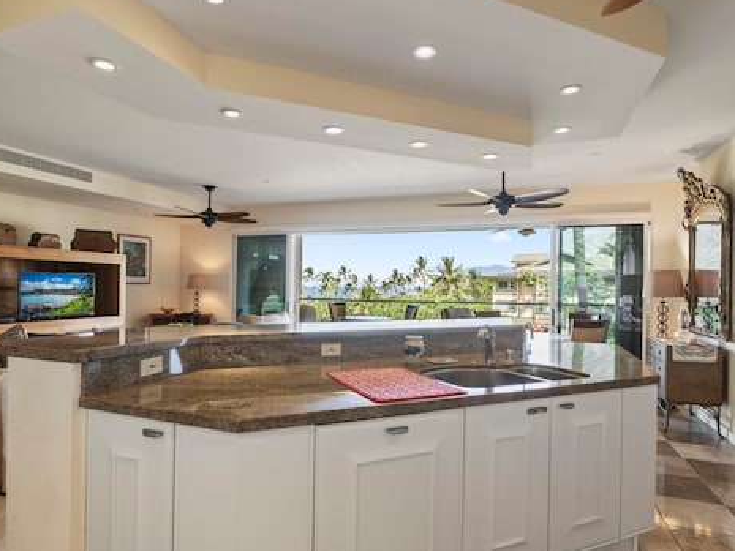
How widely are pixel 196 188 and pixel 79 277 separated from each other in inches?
75.2

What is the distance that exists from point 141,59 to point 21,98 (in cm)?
196

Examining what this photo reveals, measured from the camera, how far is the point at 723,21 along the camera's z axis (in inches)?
93.4

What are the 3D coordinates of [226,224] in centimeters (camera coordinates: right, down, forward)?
(-227, -81, 789)

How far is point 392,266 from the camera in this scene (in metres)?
10.2

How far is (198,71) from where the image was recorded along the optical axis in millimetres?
2391

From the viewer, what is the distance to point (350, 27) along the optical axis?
217 centimetres

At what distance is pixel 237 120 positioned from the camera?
293cm

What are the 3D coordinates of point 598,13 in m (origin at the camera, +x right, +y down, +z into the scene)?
(0.96, -1.09, 2.12)

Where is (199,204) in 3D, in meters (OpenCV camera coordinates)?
(-2.52, -1.06, 7.37)

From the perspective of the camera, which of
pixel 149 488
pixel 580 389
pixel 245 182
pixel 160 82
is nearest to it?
pixel 149 488

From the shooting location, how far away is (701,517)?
274 centimetres

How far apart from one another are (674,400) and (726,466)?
727 millimetres

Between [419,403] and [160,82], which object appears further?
[160,82]

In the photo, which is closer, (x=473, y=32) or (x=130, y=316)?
(x=473, y=32)

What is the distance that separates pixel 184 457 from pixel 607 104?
291cm

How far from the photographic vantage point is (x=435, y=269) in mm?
10334

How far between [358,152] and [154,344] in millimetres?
3212

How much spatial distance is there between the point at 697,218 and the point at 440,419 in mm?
4190

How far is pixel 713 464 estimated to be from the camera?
3572mm

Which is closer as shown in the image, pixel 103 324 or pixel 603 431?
pixel 603 431

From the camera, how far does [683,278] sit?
16.4ft

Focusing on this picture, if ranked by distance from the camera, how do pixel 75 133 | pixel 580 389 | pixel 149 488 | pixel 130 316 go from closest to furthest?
pixel 149 488 → pixel 580 389 → pixel 75 133 → pixel 130 316
